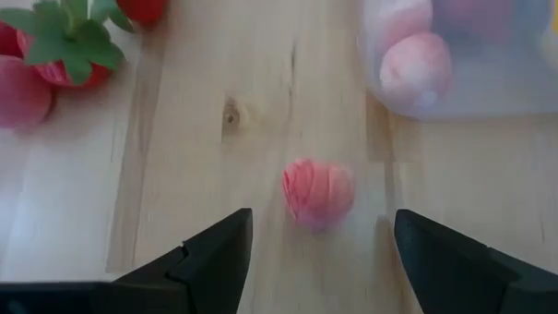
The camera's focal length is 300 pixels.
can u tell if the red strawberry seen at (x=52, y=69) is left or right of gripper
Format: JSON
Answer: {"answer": "left"}
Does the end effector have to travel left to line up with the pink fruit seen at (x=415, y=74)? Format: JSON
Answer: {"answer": false}
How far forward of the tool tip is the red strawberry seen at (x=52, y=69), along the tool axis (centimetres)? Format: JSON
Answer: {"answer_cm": 3.0}
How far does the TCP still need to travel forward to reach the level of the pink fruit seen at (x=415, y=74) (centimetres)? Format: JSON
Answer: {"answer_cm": 1.9}
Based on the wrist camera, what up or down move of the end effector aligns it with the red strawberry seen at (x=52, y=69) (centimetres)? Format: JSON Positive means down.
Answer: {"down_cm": -5.2}
